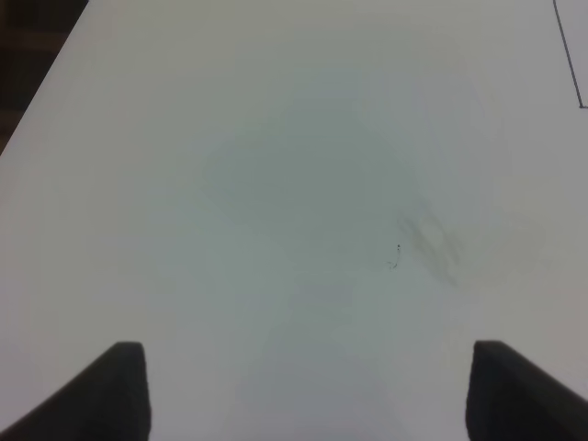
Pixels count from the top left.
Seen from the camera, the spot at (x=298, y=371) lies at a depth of 35.2 cm.
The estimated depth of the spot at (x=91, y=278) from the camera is 38.1 cm.
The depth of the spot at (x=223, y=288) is 38.0 cm.
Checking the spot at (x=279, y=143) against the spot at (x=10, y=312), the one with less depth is the spot at (x=10, y=312).
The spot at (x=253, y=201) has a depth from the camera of 42.0 cm.
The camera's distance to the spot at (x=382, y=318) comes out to 37.4 cm.
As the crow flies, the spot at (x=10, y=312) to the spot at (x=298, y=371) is 19.0 cm.
